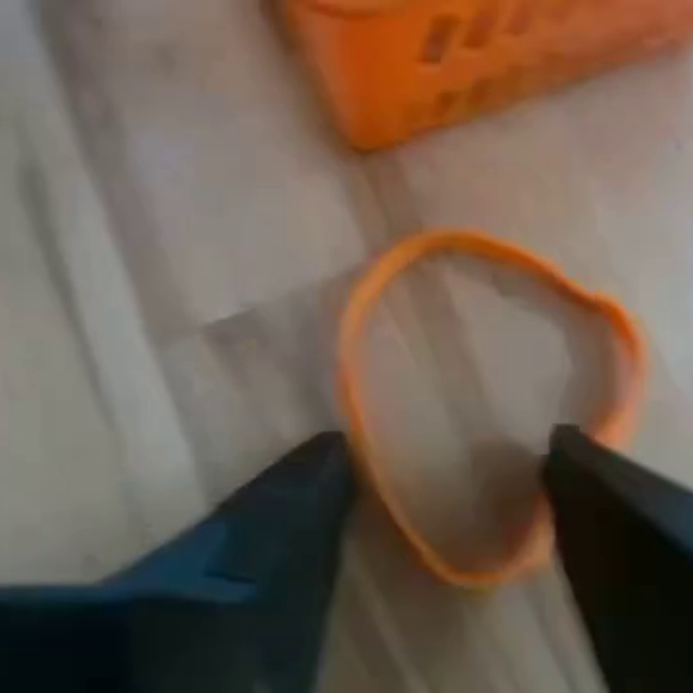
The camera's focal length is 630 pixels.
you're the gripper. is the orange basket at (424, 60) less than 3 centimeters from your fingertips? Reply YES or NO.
NO

